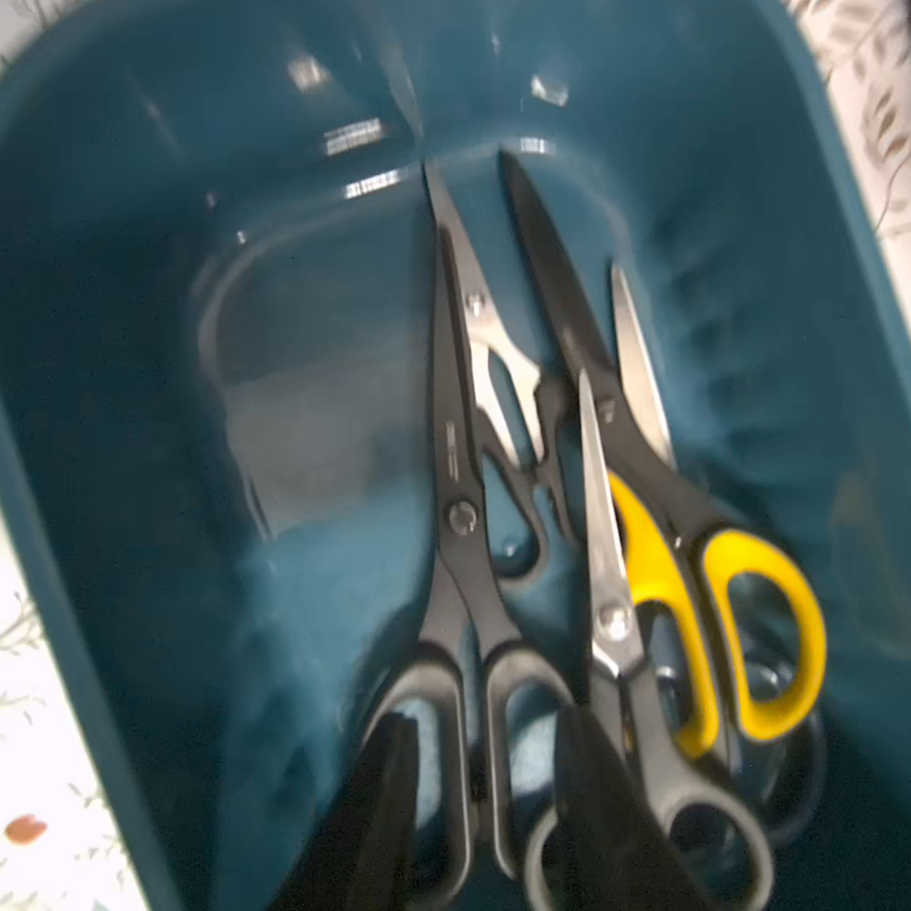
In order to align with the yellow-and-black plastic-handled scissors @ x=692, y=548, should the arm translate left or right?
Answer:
right
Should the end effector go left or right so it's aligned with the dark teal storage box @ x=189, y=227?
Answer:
left
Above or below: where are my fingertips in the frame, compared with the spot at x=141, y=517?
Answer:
below
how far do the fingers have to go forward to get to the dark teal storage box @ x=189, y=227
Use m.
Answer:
about 0.083 metres
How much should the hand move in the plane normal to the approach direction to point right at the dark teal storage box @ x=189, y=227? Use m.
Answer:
0.075 metres to the left, 0.072 metres up
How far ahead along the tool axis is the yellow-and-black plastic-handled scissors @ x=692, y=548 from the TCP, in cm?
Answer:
about 4.9 centimetres
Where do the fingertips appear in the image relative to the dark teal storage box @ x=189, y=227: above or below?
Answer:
below
